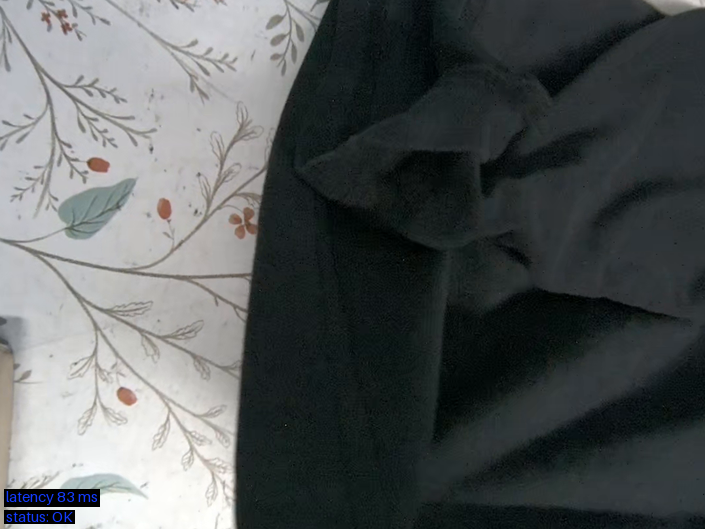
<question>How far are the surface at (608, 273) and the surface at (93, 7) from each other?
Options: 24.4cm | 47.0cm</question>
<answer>24.4cm</answer>
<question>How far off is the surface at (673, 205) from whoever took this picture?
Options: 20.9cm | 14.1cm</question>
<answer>20.9cm</answer>
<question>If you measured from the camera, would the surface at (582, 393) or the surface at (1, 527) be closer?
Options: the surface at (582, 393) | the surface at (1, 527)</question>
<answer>the surface at (1, 527)</answer>
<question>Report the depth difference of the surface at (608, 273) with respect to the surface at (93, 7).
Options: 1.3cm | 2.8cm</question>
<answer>2.8cm</answer>
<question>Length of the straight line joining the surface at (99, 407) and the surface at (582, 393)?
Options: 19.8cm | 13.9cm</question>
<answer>19.8cm</answer>
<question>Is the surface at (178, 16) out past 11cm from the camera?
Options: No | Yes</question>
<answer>Yes</answer>
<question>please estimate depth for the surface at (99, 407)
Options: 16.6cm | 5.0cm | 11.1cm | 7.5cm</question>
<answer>16.6cm</answer>
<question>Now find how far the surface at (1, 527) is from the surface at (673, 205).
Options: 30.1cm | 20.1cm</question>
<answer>30.1cm</answer>
